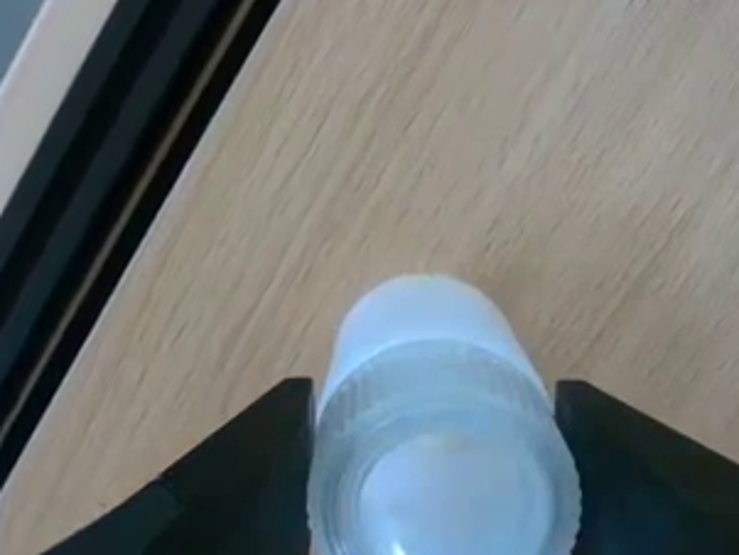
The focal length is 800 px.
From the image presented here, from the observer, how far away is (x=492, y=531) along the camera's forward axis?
0.080 metres

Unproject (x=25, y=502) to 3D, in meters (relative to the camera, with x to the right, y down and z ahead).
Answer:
(-0.073, 0.048, 0.168)

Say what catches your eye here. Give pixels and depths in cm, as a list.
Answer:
- white-capped medicine bottle (445, 489): 8.0 cm

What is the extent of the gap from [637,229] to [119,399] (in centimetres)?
10.9

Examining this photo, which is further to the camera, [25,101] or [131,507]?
[25,101]

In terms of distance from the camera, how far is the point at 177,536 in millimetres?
64

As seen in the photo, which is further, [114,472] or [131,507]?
[114,472]

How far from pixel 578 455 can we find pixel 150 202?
10.4 centimetres

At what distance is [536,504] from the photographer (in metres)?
0.080

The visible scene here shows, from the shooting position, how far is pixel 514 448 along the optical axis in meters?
0.080

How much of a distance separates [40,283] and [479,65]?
105mm

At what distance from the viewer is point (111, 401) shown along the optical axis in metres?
0.163

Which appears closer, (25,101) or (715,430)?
(715,430)

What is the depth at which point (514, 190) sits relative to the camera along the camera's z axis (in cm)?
15.4

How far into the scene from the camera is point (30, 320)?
0.174 metres

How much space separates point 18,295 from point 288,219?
0.224 feet

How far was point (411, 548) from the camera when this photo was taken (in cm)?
8.0

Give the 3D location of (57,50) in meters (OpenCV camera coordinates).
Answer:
(-0.071, -0.052, 0.179)
